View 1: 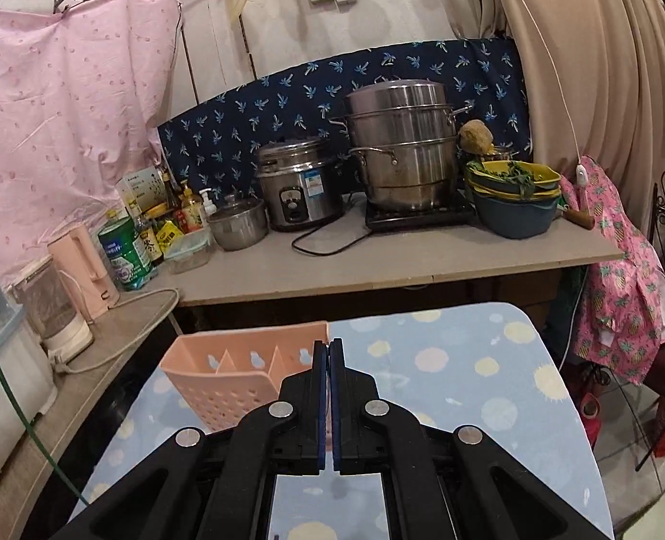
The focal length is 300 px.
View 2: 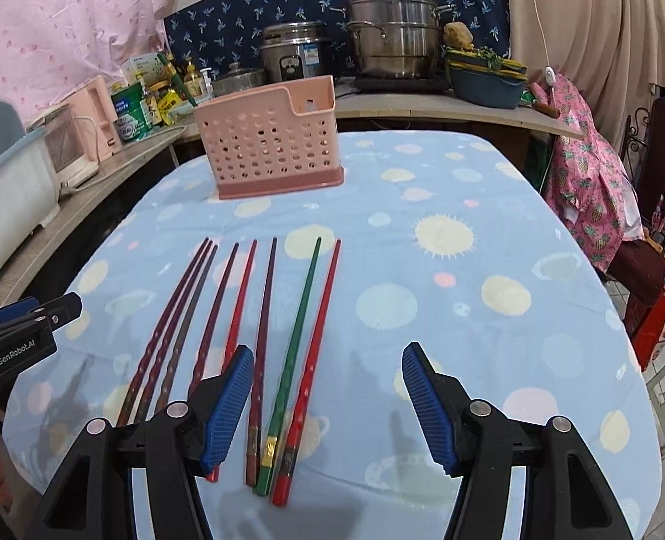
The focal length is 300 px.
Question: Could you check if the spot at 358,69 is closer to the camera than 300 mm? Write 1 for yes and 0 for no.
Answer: 0

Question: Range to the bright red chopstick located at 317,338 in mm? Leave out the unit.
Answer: 219

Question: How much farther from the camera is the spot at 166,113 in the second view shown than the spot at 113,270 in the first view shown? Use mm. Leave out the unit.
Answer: 130

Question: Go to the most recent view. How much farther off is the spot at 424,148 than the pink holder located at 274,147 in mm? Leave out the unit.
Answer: 116

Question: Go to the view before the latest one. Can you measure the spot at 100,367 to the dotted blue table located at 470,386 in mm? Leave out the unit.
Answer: 626

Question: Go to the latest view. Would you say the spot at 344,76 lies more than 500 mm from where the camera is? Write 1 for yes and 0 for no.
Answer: 1

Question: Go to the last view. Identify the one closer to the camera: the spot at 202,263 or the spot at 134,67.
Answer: spot at 202,263

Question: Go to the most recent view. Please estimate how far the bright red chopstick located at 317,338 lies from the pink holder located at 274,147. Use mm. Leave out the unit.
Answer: 259

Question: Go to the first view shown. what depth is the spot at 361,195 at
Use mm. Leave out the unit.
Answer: 1111

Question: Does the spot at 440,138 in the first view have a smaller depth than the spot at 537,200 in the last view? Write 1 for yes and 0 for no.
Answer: 0

